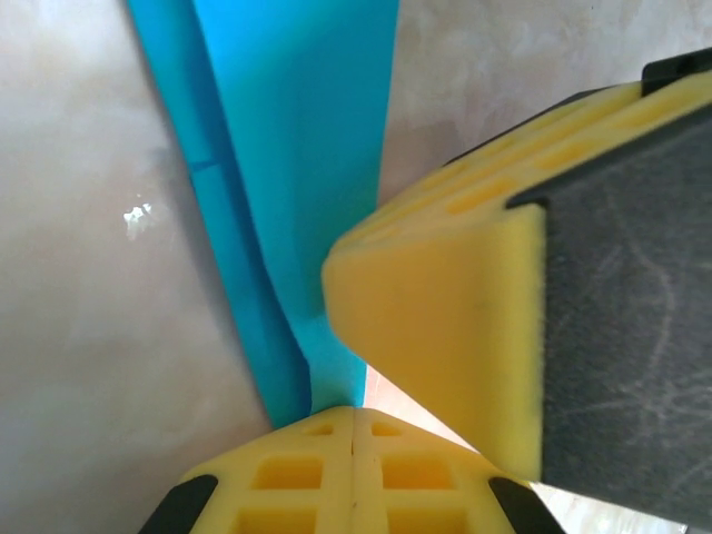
distance from camera to point x=393, y=171: 9.7 centimeters.
point x=261, y=49 depth estimate: 7.4 centimeters.
farther-by point x=298, y=82 vs point x=486, y=278: 3.5 centimeters.
point x=261, y=49 ↔ point x=474, y=284 distance: 5.6 centimeters.
spatial distance point x=216, y=131 to point x=393, y=171: 4.0 centimeters.
point x=216, y=131 camera depth: 7.2 centimeters.
point x=474, y=284 depth estimate: 4.6 centimeters.
